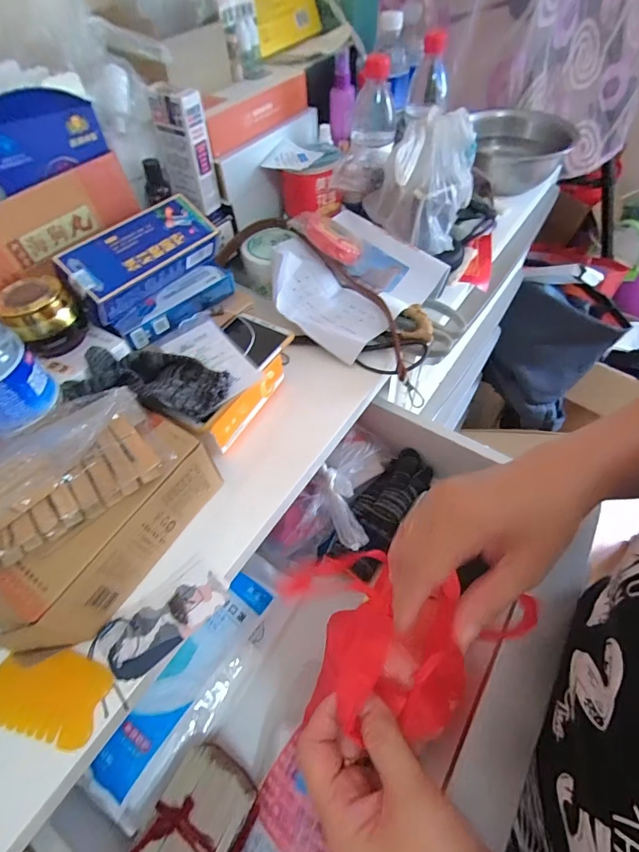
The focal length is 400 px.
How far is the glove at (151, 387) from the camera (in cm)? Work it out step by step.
Edge pixels: (64, 382), (219, 407)
Physical size ≈ 14.4 cm
Size in the image = √((219 − 64)² + (407 − 382)²) = 157 px
Depth = focal length × physical size ÷ size in the image = 400 × 14.4 ÷ 157 = 36.7 cm
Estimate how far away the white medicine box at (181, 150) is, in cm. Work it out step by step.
Edge pixels: (180, 90), (206, 216)
Physical size ≈ 15.3 cm
Size in the image = √((206 − 180)² + (216 − 90)²) = 129 px
Depth = focal length × physical size ÷ size in the image = 400 × 15.3 ÷ 129 = 47.4 cm
